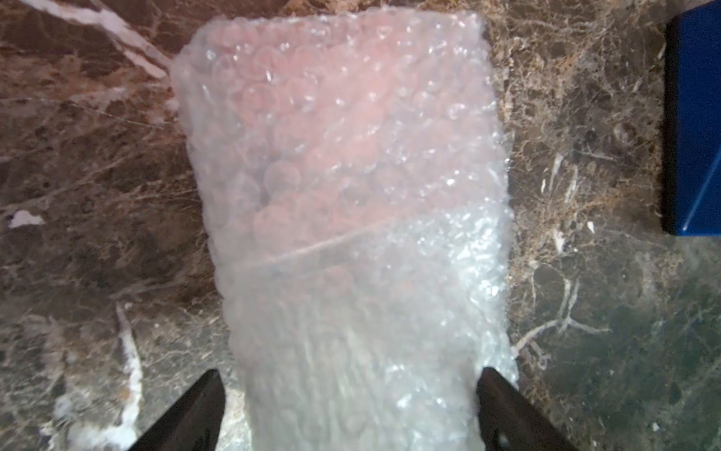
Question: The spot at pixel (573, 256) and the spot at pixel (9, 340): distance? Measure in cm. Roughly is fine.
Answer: 27

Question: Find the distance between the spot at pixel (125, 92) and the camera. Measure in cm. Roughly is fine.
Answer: 11

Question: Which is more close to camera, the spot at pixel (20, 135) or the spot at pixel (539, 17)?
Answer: spot at pixel (20, 135)

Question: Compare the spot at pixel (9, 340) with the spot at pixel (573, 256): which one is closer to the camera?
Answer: spot at pixel (9, 340)

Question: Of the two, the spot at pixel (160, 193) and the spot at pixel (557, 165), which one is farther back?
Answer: spot at pixel (557, 165)

